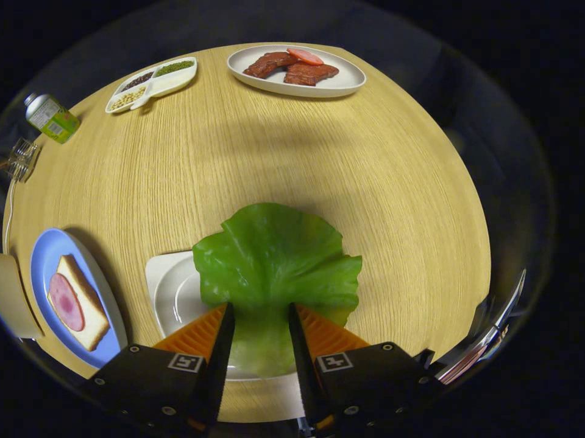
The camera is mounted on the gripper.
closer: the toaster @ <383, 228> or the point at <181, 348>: not visible
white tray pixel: <172, 292>
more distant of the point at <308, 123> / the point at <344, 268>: point at <308, 123>
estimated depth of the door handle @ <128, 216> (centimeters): no door handle visible
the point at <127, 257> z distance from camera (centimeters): 13.8
